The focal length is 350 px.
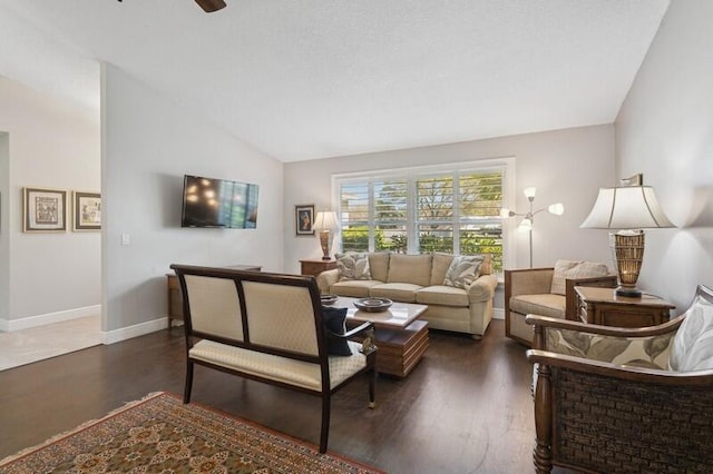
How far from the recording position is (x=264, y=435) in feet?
6.69

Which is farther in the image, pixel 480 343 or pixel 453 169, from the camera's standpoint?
pixel 453 169

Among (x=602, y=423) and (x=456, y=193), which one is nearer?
(x=602, y=423)

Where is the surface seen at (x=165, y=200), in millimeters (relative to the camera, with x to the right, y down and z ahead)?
(-2442, -463, 4441)

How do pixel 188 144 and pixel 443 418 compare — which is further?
pixel 188 144

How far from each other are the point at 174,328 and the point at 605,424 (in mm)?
4448

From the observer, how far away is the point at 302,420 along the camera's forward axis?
2.23m

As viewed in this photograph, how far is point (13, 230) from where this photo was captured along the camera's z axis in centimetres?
431

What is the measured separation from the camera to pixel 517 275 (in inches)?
150

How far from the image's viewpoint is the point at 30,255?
14.6 ft

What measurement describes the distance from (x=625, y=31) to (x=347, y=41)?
2.23 metres

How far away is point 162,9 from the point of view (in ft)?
9.81

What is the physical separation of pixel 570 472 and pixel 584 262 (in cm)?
266

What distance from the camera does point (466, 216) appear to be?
4.97 metres

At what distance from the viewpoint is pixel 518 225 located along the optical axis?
4.60m

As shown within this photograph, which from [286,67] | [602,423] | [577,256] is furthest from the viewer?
[577,256]

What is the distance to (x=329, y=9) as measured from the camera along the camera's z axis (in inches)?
111

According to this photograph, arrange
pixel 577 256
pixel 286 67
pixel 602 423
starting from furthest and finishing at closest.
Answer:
pixel 577 256 → pixel 286 67 → pixel 602 423

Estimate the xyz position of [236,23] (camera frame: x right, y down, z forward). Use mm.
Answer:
(-1064, -1896, 3088)

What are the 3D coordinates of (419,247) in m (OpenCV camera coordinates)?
(0.97, 0.16, 5.33)

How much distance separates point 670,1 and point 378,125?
2.96 metres

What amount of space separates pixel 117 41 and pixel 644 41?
15.5 feet

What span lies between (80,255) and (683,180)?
665cm
